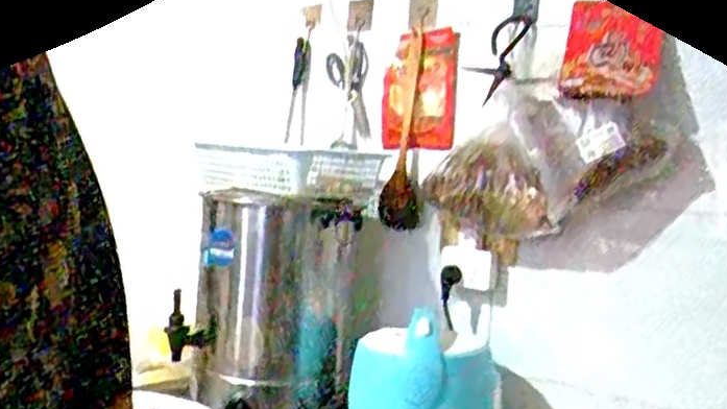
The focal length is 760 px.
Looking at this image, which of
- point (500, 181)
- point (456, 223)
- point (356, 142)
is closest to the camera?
point (500, 181)

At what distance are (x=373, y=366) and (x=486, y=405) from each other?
0.194 meters

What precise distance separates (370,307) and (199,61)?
708mm

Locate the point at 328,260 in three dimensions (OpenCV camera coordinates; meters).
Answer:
(-0.062, 0.097, 1.325)

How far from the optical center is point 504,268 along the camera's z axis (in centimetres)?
128.9

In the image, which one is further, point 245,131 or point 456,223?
point 245,131

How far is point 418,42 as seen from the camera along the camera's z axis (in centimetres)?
137.4

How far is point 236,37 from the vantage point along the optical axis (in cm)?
163.5

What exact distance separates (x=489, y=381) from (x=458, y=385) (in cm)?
5.6

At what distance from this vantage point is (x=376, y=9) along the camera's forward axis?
1426mm

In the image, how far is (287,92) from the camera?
5.147 feet

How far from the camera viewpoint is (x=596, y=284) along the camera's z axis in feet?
3.882

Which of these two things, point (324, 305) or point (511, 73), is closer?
point (511, 73)

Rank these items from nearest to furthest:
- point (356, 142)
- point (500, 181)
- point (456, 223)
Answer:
point (500, 181) → point (456, 223) → point (356, 142)

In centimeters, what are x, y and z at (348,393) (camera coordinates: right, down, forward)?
(-2.4, 31.5, 126.7)

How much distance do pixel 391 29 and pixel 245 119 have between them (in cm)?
36.6

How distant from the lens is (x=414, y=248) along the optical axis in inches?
51.90

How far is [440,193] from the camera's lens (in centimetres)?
129.0

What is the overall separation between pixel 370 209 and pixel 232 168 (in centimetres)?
25.4

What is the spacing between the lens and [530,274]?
127.4 centimetres

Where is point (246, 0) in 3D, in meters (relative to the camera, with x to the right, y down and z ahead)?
(-0.250, -0.436, 1.627)

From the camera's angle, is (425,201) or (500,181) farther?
(425,201)

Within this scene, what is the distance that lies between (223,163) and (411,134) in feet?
1.116
